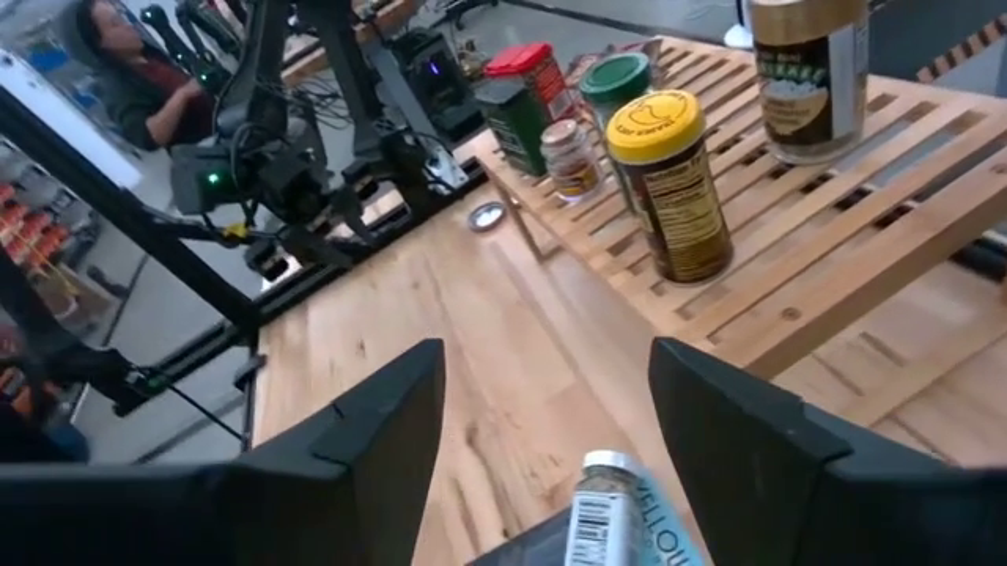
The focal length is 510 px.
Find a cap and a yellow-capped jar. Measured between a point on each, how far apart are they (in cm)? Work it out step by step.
Cap: at (617, 79), depth ≈ 31.1 cm
Yellow-capped jar: at (655, 128), depth ≈ 25.7 cm
Difference in the image plane ≈ 4.6 cm
Depth difference = 31.1 - 25.7 = 5.4 cm
Total distance = sqrt(difference in the image plane^2 + depth difference^2) = sqrt(4.6^2 + 5.4^2) = 7.1 cm
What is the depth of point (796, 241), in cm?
31.6
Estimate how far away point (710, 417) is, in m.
0.083
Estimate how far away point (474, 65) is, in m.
3.484
